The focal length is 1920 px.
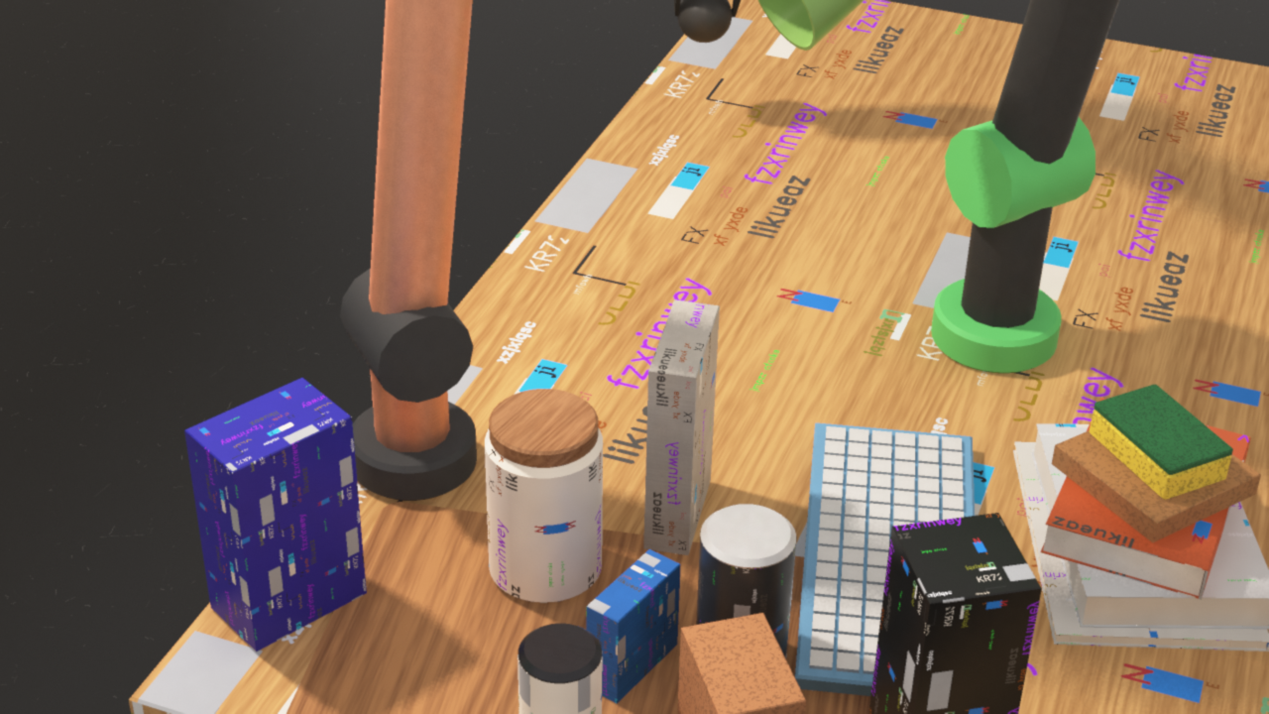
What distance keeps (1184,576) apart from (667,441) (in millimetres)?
387

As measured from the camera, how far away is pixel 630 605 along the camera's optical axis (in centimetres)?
132.0

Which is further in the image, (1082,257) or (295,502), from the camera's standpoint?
(1082,257)

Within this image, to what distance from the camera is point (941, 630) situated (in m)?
1.16

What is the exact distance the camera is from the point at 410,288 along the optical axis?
1439 millimetres

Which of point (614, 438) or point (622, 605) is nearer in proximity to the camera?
point (622, 605)

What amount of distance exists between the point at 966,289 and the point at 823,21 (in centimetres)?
33.8

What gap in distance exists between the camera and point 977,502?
5.065ft

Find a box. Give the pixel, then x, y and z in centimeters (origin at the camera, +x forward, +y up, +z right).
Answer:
(278,512), at (133.8, -10.8, -24.8)

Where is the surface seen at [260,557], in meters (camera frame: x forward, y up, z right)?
(1.346, -0.141, -0.262)

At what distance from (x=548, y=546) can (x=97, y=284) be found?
7.401 ft

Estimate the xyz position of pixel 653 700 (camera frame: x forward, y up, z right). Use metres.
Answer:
(1.355, -0.242, 0.014)

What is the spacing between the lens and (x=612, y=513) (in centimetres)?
152.5

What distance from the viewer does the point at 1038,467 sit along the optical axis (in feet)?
5.12

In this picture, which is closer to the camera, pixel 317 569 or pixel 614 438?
pixel 317 569

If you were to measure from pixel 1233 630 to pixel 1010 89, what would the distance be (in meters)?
0.46

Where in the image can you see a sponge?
(1160, 441)

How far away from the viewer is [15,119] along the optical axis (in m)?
3.94

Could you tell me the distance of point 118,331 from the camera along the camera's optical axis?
130.97 inches
